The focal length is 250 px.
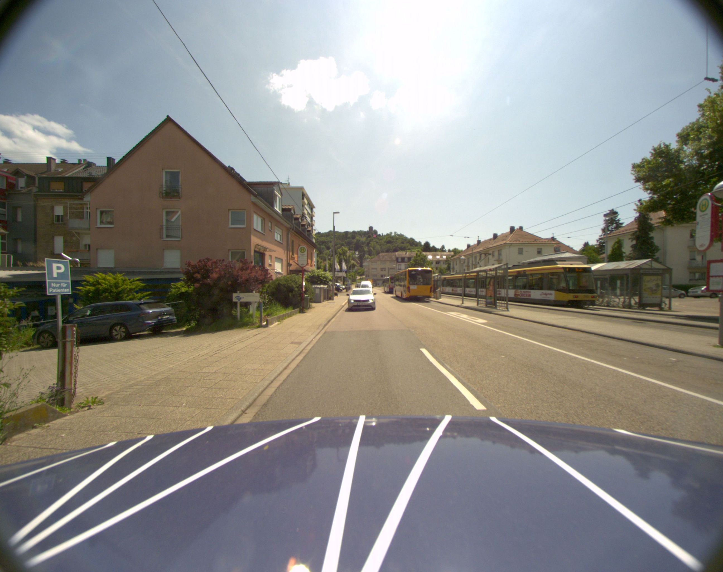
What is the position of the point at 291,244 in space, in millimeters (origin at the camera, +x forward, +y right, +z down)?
(26767, -7520, -4695)

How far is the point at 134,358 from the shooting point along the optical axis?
21.0 ft

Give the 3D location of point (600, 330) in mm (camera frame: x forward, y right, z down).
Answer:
(8268, 7724, 1341)

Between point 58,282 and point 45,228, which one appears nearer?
point 58,282

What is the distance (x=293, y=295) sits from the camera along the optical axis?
523 inches

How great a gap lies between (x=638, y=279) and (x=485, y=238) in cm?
6001

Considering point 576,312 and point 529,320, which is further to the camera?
point 576,312

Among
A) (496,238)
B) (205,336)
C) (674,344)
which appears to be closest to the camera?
(674,344)

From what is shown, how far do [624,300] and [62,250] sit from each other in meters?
54.9

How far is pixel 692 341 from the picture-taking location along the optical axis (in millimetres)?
6459

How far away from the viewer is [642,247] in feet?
120

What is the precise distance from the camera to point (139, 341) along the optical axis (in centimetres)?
943

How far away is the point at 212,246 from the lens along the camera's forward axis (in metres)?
17.4

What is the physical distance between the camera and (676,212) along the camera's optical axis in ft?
46.8

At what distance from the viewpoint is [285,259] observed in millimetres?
24651

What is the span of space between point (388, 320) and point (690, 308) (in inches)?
844

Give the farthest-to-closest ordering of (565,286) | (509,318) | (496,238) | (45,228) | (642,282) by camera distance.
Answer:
(496,238) > (45,228) > (565,286) > (642,282) > (509,318)

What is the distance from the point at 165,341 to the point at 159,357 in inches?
122

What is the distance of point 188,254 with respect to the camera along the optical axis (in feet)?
57.1

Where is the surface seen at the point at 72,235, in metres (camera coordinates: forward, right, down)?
(28.65, -32.83, -6.02)

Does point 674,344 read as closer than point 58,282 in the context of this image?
No

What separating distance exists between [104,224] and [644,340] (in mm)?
28547

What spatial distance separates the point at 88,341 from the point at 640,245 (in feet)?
189
